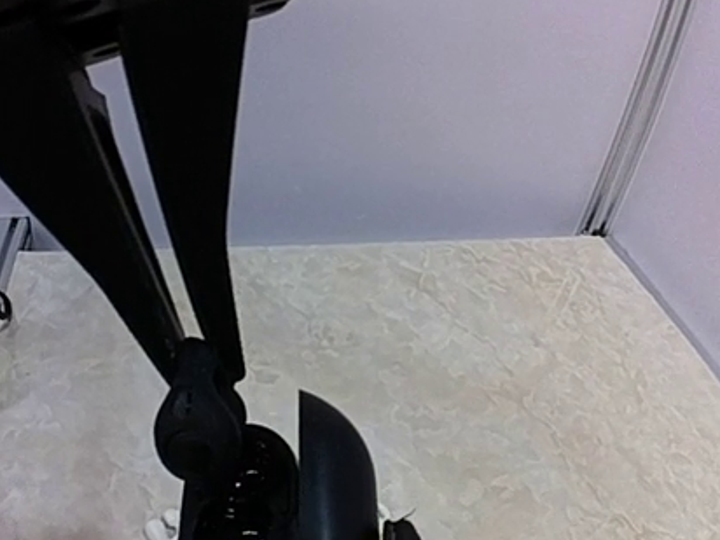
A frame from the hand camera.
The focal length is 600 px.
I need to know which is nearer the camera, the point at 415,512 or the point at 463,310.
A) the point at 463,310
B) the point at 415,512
B
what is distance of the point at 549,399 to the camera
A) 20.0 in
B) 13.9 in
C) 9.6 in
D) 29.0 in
A
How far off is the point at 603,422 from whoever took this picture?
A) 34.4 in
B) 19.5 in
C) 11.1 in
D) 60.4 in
B
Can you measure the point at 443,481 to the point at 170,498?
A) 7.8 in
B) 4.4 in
A
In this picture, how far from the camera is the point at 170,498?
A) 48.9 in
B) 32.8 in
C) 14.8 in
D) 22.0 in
C
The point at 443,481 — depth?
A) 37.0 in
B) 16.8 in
B
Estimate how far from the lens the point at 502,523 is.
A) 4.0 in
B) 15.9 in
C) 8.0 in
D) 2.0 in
B
